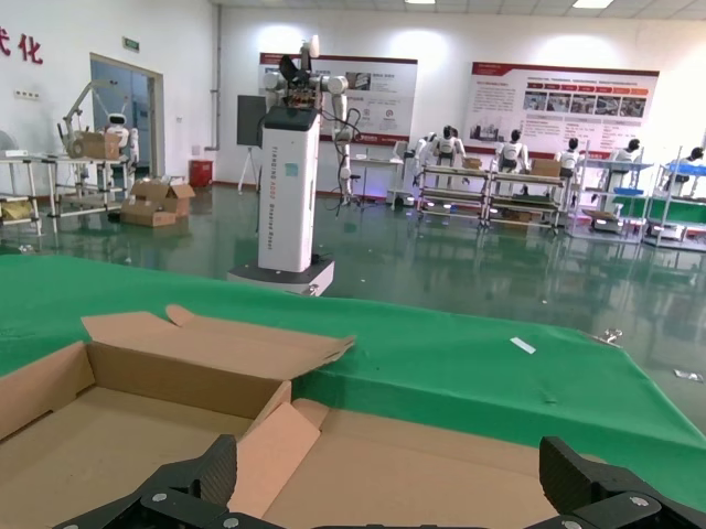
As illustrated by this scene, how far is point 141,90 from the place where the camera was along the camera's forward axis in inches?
234.10

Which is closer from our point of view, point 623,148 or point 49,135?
point 49,135

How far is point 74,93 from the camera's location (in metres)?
5.035

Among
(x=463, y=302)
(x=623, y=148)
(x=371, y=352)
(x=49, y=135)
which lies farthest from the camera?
(x=623, y=148)

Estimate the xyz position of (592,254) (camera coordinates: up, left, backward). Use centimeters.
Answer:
(15.0, -270.5, -489.2)

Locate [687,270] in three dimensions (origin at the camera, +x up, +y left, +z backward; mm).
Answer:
(-36, -3529, -4537)

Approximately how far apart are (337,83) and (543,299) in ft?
7.284

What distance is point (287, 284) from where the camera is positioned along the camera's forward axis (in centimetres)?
245.6

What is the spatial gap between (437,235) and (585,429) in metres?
4.803

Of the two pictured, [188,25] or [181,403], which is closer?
[181,403]

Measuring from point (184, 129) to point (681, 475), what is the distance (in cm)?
721.9

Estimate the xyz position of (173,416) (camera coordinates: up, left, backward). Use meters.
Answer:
(-0.158, 0.192, -0.454)

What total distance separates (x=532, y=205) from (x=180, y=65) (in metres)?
5.421

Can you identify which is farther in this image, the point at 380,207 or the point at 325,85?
the point at 380,207

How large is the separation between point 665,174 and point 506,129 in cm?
208.5

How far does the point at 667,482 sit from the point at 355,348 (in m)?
0.378

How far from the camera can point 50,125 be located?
15.920 ft

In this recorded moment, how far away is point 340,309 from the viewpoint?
77.9cm

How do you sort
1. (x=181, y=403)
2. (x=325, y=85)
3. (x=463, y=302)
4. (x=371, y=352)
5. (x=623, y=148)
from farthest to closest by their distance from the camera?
1. (x=623, y=148)
2. (x=463, y=302)
3. (x=325, y=85)
4. (x=371, y=352)
5. (x=181, y=403)

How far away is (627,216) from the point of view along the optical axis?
5581mm

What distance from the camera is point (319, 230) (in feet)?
16.405

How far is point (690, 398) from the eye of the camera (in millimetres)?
2134

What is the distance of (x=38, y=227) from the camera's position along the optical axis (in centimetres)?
415.7
